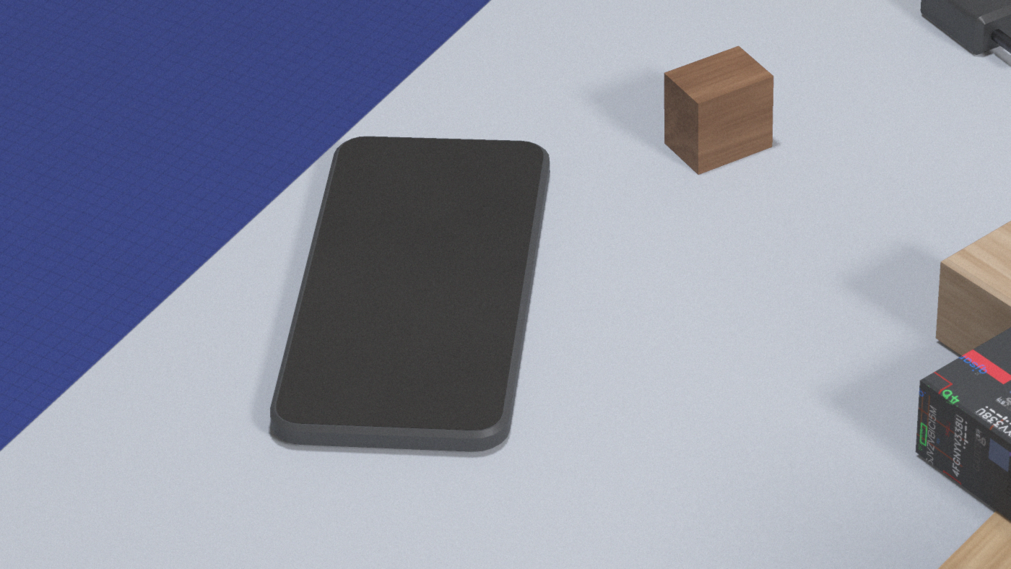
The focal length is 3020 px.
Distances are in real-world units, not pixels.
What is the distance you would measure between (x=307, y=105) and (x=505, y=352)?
1.588 meters

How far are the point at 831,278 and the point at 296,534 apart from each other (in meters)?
0.198

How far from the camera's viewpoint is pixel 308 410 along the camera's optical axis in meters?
0.903

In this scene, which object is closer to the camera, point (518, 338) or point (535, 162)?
point (518, 338)

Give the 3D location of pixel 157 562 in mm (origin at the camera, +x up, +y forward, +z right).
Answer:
(-80, 866, -100)

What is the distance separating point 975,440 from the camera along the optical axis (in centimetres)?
86.2

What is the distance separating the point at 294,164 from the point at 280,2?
240 millimetres

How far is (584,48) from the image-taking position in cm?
106.2

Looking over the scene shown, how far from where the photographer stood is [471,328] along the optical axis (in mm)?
931

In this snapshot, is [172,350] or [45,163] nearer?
[172,350]

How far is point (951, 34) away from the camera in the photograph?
105.6cm

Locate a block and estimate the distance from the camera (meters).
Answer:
(718, 110), 0.990 meters

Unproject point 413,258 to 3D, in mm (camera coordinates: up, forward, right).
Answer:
(8, 959, -29)

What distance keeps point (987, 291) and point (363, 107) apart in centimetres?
161.7

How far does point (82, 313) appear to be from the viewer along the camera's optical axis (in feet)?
7.510

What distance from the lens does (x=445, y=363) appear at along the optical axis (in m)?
0.918

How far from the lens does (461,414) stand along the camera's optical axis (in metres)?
0.899

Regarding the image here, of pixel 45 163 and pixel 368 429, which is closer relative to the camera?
pixel 368 429
